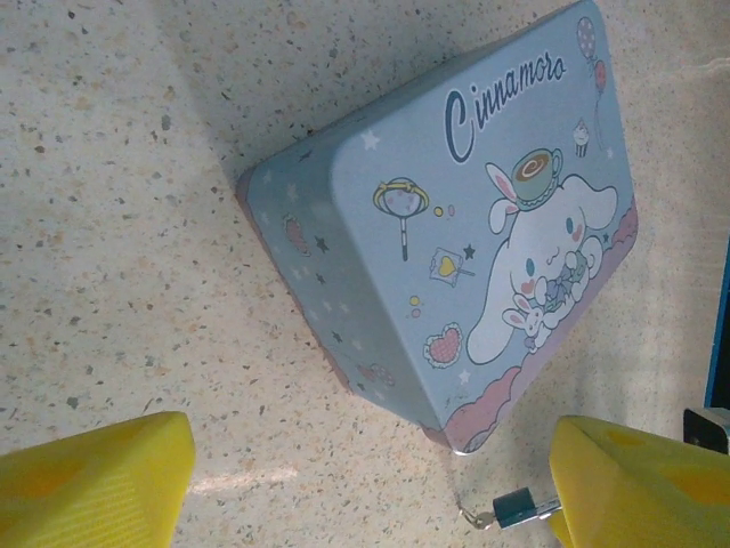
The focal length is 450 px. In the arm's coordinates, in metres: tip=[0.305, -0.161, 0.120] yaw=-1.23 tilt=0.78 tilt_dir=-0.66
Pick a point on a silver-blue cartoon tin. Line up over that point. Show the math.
Silver-blue cartoon tin: pixel (479, 228)
Going straight down, the gripper lands at: (198, 342)
Gap right in the picture ≈ 0.078 m
Gap up in the picture ≈ 0.044 m
Picture right, in the arm's axes = (cos(yaw), sin(yaw)) = (cos(-1.23), sin(-1.23)) = (0.334, -0.942)
Picture up, in the arm's axes = (-sin(yaw), cos(yaw)) = (0.942, 0.334)
Move = gap right × picture right + gap up × picture up = 0.078 × (0.334, -0.942) + 0.044 × (0.942, 0.334) = (0.068, -0.059) m
New position = tip + move = (0.305, -0.161) + (0.068, -0.059) = (0.373, -0.220) m
Distance to move = √(0.068² + (-0.059)²) = 0.090 m
Lined up already (within 0.02 m)? 0.090 ≥ 0.02, so no
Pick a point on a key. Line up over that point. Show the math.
Key: pixel (487, 518)
Going straight down, the gripper lands at: (198, 342)
Gap right in the picture ≈ 0.188 m
Gap up in the picture ≈ -0.150 m
Picture right, in the arm's axes = (cos(yaw), sin(yaw)) = (cos(-1.23), sin(-1.23)) = (0.334, -0.942)
Picture up, in the arm's axes = (-sin(yaw), cos(yaw)) = (0.942, 0.334)
Move = gap right × picture right + gap up × picture up = 0.188 × (0.334, -0.942) + (-0.150) × (0.942, 0.334) = (-0.079, -0.227) m
New position = tip + move = (0.305, -0.161) + (-0.079, -0.227) = (0.226, -0.388) m
Distance to move = √((-0.079)² + (-0.227)²) = 0.240 m
Lined up already (within 0.02 m)? 0.240 ≥ 0.02, so no
